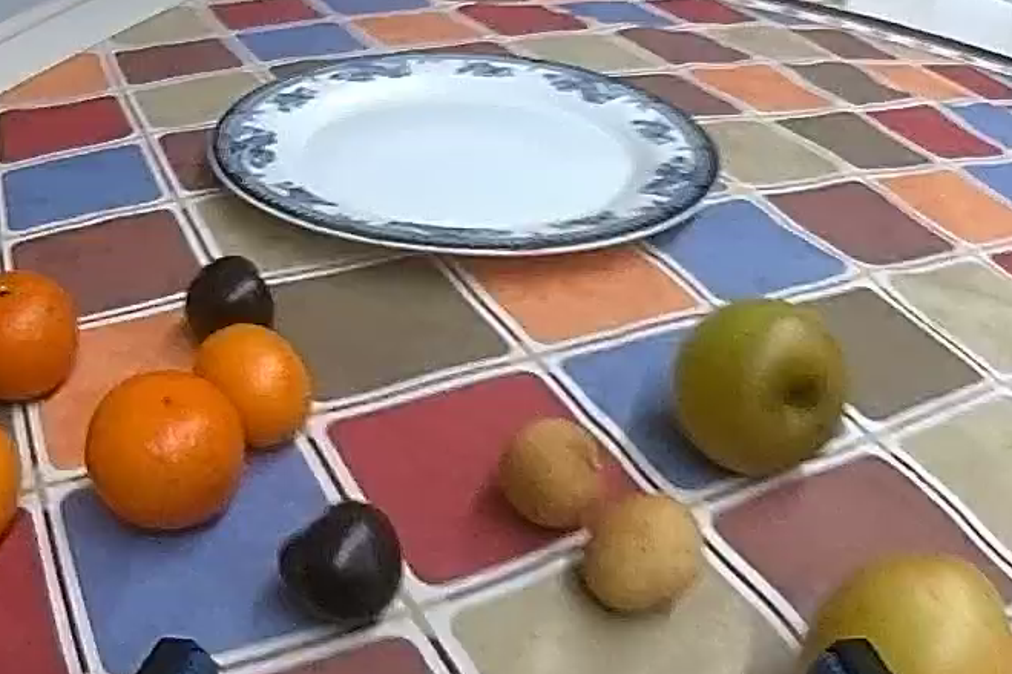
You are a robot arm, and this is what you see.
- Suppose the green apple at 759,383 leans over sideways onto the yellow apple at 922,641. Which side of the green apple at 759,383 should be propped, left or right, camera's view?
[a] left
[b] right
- b
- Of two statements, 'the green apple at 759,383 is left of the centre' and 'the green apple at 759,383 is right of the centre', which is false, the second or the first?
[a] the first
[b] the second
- a
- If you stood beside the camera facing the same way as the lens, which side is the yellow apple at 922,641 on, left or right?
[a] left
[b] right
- b
